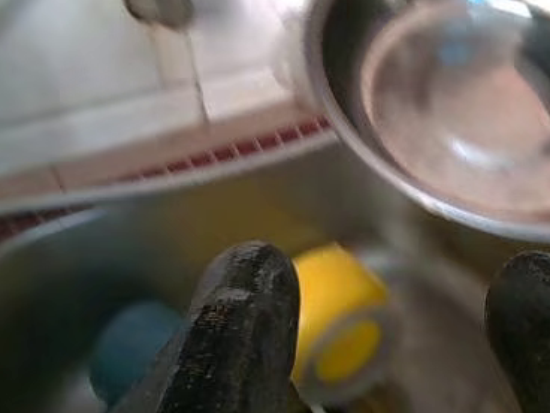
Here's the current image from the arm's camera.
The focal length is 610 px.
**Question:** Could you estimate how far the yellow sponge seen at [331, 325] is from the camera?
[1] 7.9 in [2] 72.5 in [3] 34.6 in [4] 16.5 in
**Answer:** 4

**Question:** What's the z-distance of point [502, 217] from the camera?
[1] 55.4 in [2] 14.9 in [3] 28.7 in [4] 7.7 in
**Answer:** 4

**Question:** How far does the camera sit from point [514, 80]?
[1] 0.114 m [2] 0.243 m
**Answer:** 2

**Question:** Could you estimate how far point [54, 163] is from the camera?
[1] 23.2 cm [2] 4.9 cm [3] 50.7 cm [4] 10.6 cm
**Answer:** 3

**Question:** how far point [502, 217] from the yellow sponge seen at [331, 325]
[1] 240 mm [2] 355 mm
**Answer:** 1

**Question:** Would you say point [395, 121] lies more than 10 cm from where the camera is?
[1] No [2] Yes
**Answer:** 2

